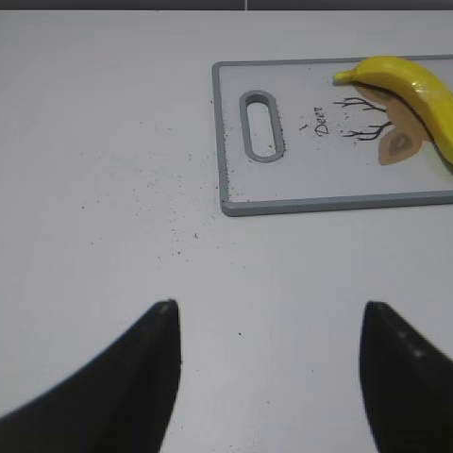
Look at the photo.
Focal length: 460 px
Q: In this image, should the gripper shift left or right to narrow the gap between itself and the board near 324,162?
A: right
Q: Are the robot's fingers to the left of the banana near 395,75? Write 1 for yes and 0 for no.
A: 1
Q: To move toward the banana near 395,75, should the gripper go up or down in the image?
A: up
Q: Would the gripper's fingertips be short of the board near 324,162 after a 53 centimeters push forward? Write 1 for yes and 0 for no.
A: 0
Q: Image-space vertical direction needed to move the banana near 395,75 onto the board near 324,162: up or down?
A: down
